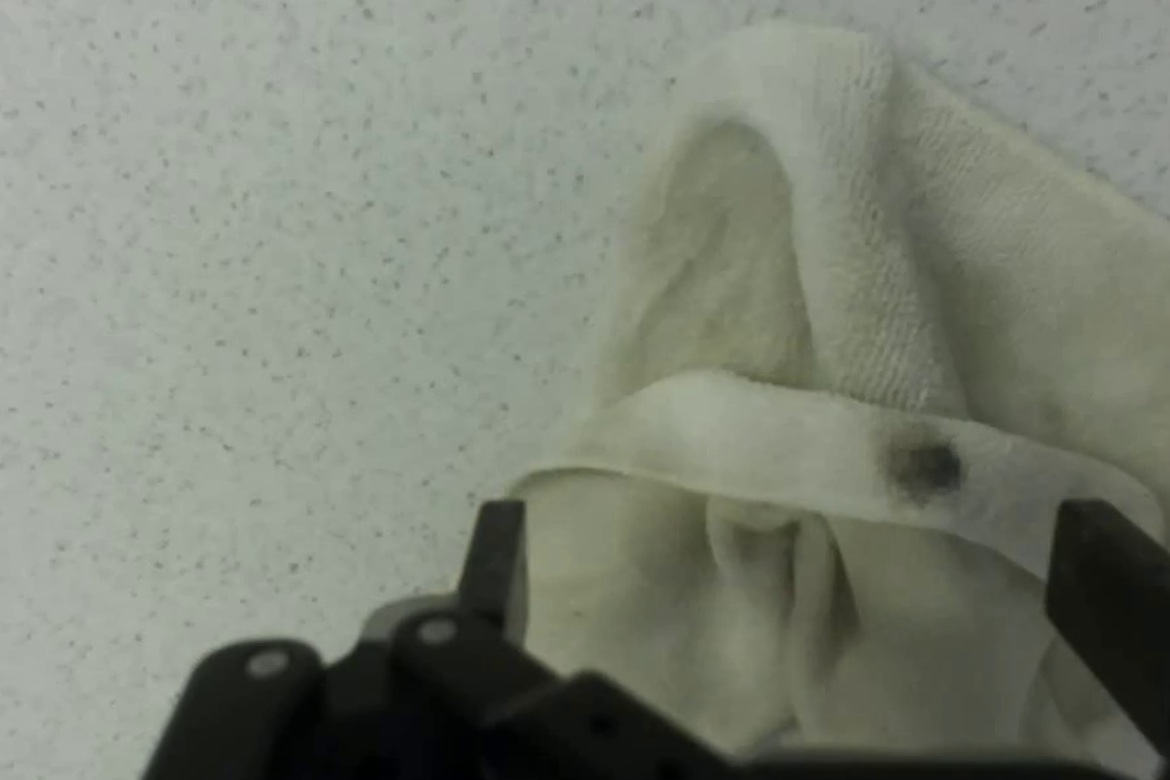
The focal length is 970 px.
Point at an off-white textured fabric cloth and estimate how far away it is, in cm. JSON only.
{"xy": [925, 344], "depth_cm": 19.8}
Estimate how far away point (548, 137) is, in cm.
22.5
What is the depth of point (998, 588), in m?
0.204
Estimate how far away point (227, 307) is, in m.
0.243
